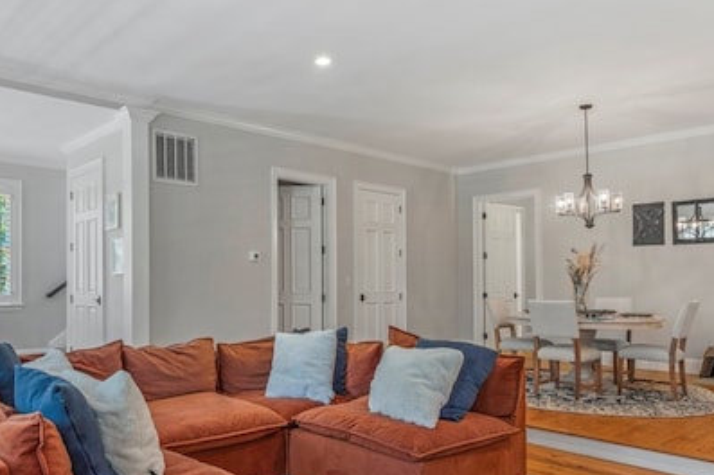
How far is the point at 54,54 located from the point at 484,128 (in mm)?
4136

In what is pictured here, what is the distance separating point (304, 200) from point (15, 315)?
400 cm

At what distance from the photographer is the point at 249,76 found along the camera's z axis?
455cm

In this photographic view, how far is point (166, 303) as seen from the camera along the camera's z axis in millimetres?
5110

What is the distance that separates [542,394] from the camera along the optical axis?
18.0 feet

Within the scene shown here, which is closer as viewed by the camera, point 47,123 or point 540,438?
point 540,438

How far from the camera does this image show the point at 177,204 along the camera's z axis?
5.27m

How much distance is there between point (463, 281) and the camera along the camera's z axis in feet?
27.3

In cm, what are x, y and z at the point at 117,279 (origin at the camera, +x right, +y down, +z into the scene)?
(-217, 38, 513)

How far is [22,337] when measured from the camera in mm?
7043

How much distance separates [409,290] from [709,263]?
3.12m

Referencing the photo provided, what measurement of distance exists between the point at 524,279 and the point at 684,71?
4292 mm

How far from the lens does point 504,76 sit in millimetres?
4817

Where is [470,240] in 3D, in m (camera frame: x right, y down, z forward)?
(1.48, 0.06, 8.31)

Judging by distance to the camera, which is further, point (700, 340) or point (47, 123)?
point (700, 340)

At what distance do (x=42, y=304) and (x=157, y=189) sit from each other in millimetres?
3406

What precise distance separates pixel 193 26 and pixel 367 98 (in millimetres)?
1918

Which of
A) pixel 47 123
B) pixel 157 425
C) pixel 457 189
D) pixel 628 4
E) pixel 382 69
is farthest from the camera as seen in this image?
pixel 457 189

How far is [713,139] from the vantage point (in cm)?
676

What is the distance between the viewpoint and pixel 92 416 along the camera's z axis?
5.99 feet

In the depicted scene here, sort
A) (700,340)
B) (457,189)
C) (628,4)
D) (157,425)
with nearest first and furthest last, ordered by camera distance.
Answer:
(157,425) → (628,4) → (700,340) → (457,189)

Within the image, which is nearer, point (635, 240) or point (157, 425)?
point (157, 425)

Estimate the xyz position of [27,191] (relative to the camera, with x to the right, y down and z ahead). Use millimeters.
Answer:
(-4258, -603, 7218)
